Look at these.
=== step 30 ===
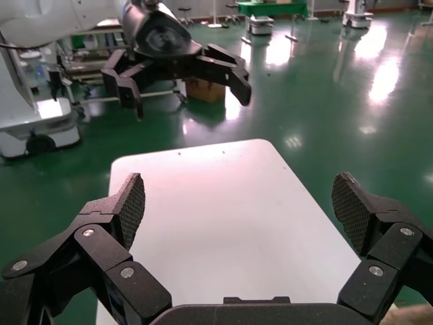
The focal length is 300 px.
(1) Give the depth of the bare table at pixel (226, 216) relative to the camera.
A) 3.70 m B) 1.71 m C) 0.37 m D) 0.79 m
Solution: D
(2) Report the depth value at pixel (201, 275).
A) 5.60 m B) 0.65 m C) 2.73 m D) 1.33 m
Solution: B
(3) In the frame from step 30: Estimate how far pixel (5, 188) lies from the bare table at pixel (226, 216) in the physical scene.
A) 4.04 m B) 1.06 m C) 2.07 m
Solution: C
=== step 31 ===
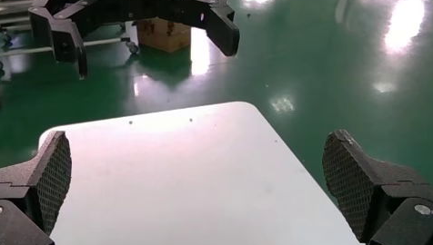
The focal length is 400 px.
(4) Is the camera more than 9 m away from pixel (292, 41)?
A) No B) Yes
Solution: A
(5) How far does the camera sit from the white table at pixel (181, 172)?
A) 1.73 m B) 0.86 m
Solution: B
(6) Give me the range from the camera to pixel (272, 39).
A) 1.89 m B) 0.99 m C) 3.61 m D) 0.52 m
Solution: C
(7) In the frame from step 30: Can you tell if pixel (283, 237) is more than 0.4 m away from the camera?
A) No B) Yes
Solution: B
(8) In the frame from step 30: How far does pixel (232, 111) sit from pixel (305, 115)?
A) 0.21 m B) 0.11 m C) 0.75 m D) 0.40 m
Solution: C
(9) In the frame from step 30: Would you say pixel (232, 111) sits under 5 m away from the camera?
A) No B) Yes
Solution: B
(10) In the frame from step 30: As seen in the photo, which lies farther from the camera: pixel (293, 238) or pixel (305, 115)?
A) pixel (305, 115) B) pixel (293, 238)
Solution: A
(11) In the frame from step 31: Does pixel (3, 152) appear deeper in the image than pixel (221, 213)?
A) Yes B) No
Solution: A
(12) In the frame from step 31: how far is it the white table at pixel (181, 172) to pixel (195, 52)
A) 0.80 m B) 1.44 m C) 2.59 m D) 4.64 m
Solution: C
